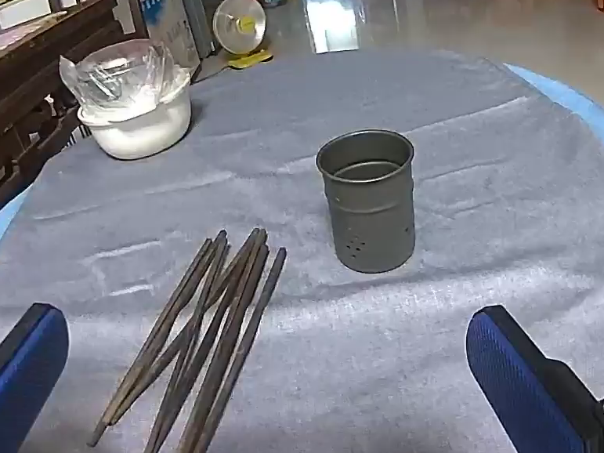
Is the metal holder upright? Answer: Yes, it's standing upright.
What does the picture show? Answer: A table covered with a grey cloth holds a bundle of chopsticks, a dark grey metal holder and a white bowl with clear plastic in it, with blue and black gripper fingers at the edges.
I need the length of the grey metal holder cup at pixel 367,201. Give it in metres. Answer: Somewhere around 0.124 metres.
